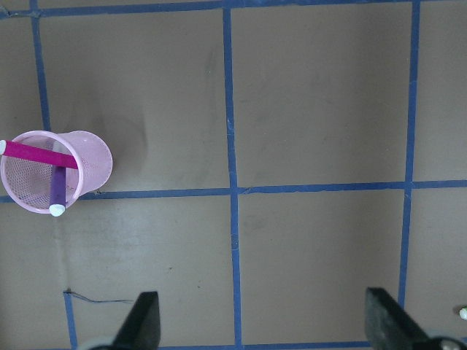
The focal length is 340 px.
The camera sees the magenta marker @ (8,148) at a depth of 12.8 inches.
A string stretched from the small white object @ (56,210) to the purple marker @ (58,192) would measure 0.9 inches.
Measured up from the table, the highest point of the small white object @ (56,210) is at 4.6 inches.
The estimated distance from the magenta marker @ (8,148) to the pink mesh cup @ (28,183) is 3.2 inches.
